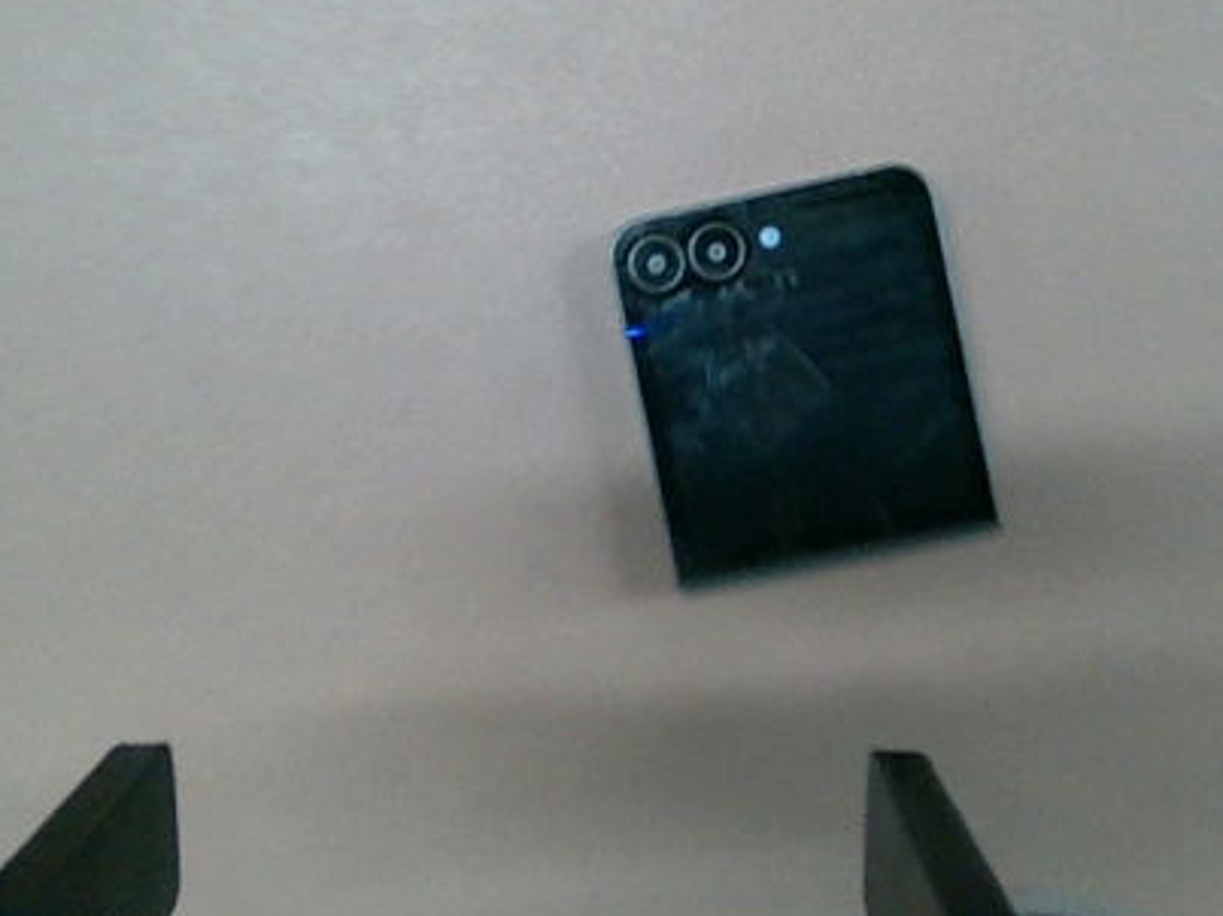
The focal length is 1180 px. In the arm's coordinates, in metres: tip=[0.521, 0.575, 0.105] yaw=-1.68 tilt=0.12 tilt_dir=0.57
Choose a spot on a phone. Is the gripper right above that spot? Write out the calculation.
Phone: at (787, 316)
Spot straight below the gripper: (591, 600)
Gap right in the picture ≈ 0.044 m
Gap up in the picture ≈ 0.064 m
Picture right, in the arm's axes = (cos(yaw), sin(yaw)) = (cos(-1.68), sin(-1.68)) = (-0.109, -0.994)
Picture up, in the arm's axes = (-sin(yaw), cos(yaw)) = (0.994, -0.109)
Move = gap right × picture right + gap up × picture up = 0.044 × (-0.109, -0.994) + 0.064 × (0.994, -0.109) = (0.059, -0.051) m
Goal = tip + move = (0.521, 0.575) + (0.059, -0.051) = (0.580, 0.524) m
Distance to move = √(0.059² + (-0.051)²) = 0.078 m
Lined up (within 0.02 m)? 0.078 ≥ 0.02, so no
